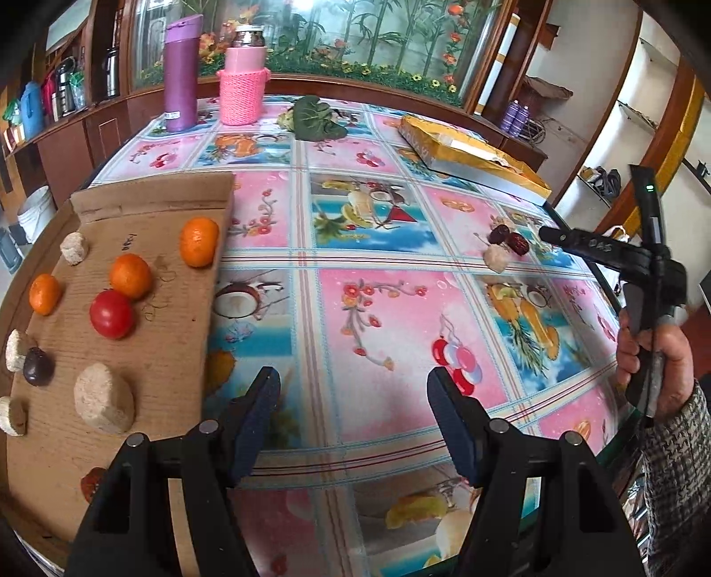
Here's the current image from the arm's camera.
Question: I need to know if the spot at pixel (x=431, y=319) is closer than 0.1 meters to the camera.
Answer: No

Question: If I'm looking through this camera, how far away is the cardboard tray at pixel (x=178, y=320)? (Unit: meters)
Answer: ~0.148 meters

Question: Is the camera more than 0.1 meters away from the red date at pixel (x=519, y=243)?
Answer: Yes

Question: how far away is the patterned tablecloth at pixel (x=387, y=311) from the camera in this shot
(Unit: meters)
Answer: ~0.194 meters

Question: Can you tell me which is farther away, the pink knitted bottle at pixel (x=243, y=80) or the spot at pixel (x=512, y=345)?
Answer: The pink knitted bottle at pixel (x=243, y=80)

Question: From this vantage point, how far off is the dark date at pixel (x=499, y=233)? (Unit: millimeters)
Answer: ~272 millimeters

